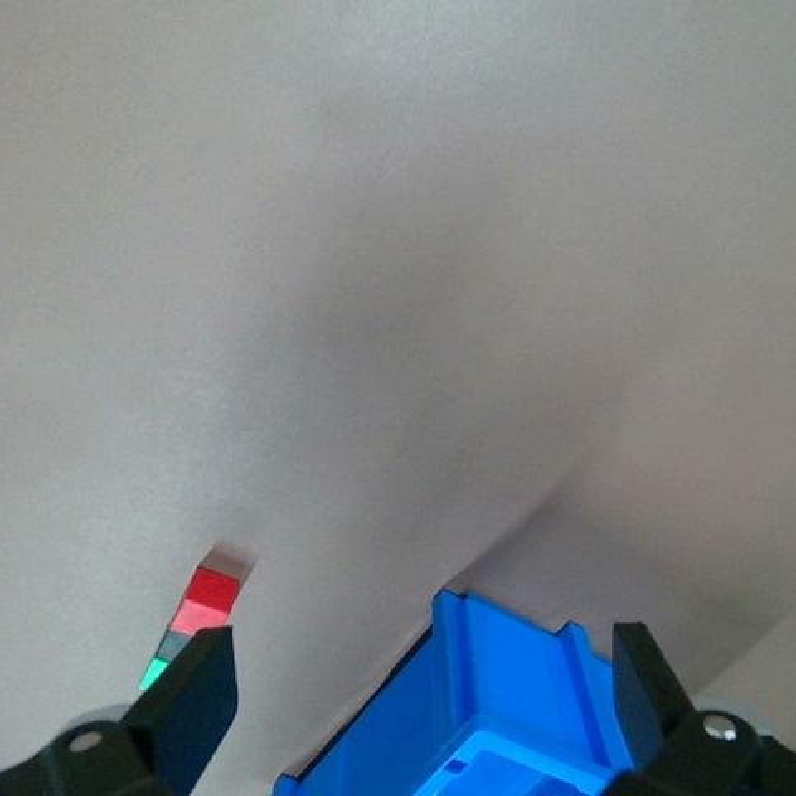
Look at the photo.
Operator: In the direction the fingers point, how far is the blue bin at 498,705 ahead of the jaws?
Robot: Looks like 25.0cm.
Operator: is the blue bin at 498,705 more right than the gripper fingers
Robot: Yes
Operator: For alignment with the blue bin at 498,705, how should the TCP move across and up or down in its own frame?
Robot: It's 3.5cm right and 17.7cm down.
